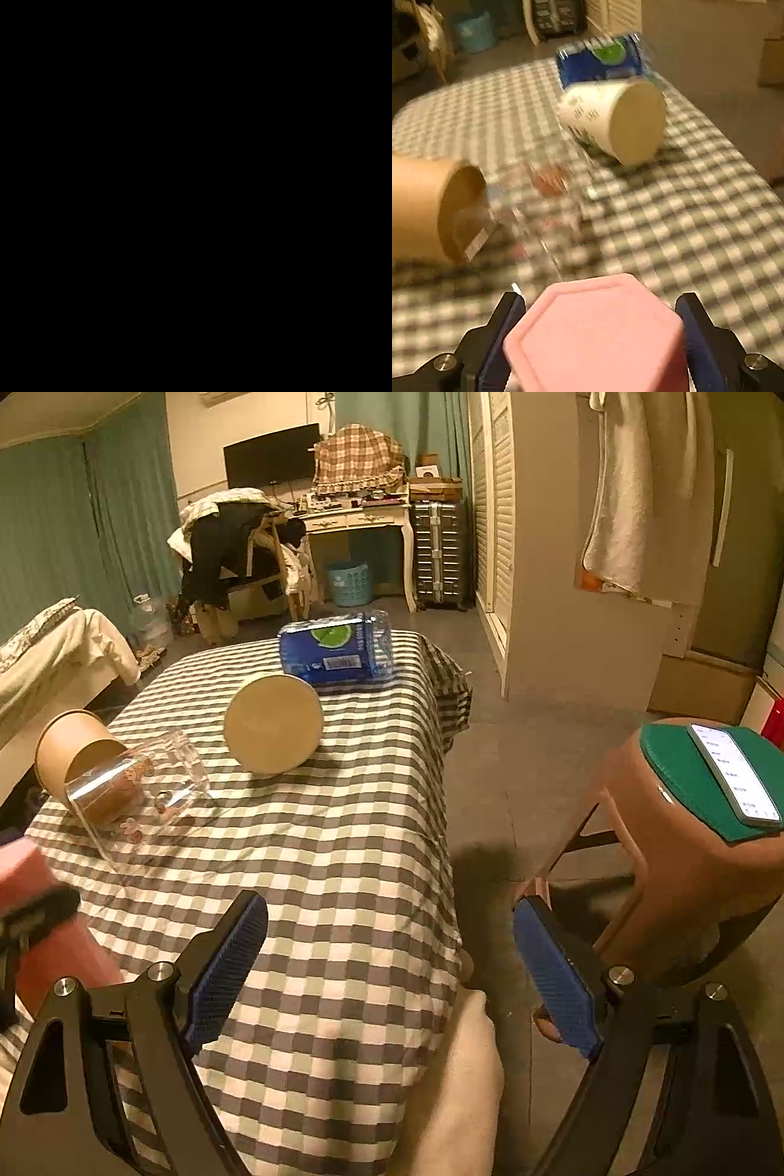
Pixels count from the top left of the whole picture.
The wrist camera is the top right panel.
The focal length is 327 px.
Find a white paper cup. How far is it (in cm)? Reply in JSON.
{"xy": [616, 119], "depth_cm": 23.8}
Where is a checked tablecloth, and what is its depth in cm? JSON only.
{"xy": [717, 235], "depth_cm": 21.9}
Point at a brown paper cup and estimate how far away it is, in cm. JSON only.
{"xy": [410, 209], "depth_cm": 18.1}
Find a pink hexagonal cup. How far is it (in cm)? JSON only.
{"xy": [606, 378], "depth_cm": 7.3}
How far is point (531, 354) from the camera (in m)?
0.081
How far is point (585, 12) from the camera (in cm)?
204.7
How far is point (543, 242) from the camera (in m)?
0.235
